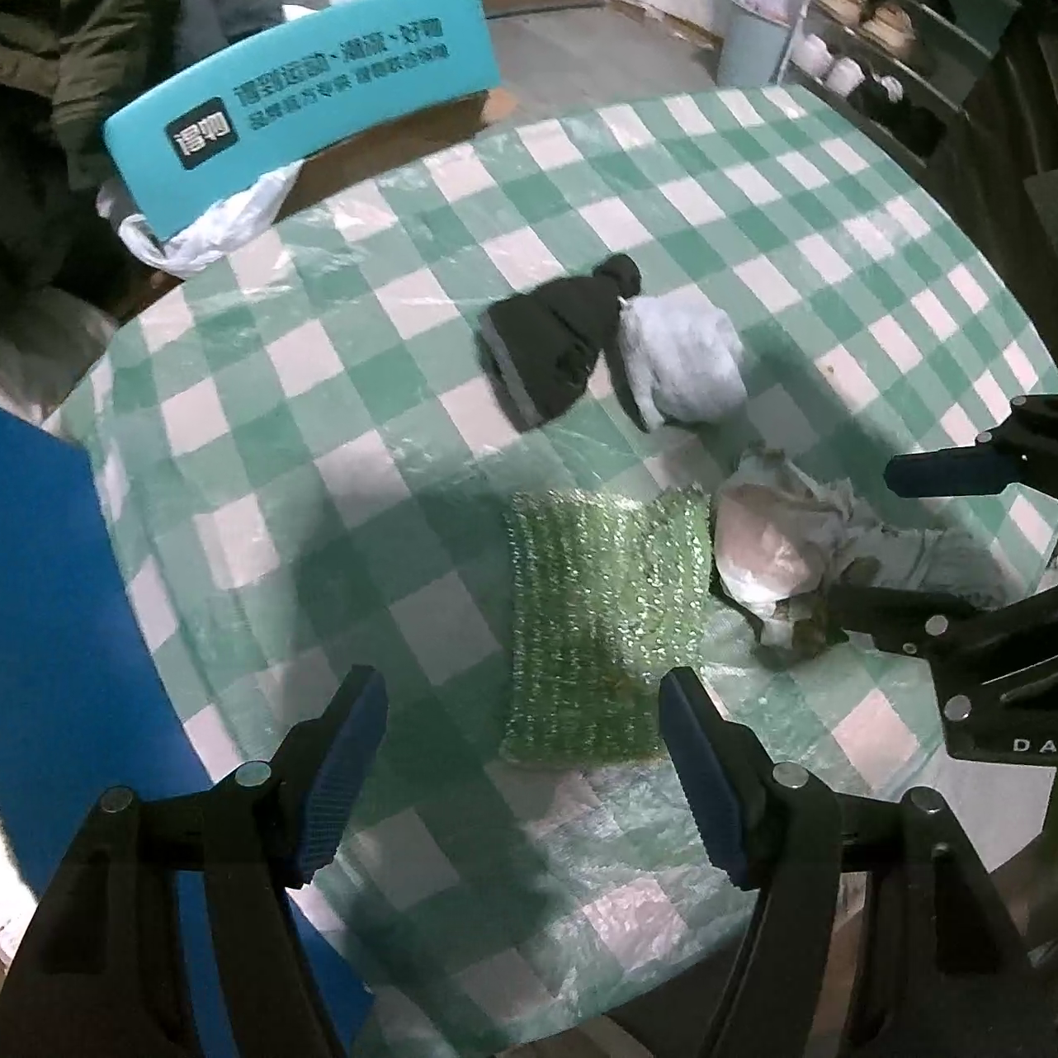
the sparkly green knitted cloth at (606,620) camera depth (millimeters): 179
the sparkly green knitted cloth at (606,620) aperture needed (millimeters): 71
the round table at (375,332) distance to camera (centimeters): 21
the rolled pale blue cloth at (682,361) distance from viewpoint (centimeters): 18
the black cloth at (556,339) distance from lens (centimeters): 18
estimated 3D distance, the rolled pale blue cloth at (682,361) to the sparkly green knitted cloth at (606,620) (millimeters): 101
